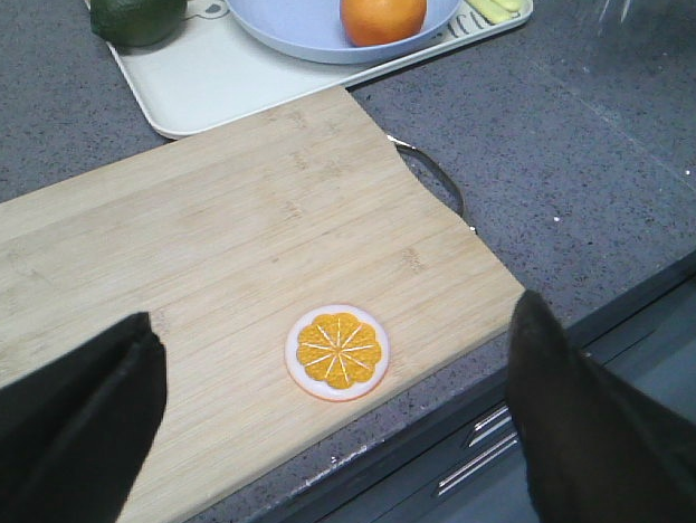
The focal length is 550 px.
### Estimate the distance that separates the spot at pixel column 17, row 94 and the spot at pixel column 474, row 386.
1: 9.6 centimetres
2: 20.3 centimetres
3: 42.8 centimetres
3: 42.8 centimetres

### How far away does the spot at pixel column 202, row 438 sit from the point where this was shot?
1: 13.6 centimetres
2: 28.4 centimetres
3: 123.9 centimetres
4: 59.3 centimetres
2: 28.4 centimetres

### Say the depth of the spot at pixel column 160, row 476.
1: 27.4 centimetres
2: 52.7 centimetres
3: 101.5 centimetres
1: 27.4 centimetres

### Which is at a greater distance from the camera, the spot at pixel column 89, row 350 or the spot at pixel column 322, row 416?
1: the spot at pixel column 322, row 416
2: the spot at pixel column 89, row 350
1: the spot at pixel column 322, row 416

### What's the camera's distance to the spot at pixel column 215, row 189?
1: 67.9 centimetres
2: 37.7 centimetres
2: 37.7 centimetres

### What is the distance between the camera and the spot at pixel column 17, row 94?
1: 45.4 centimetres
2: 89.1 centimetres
1: 45.4 centimetres

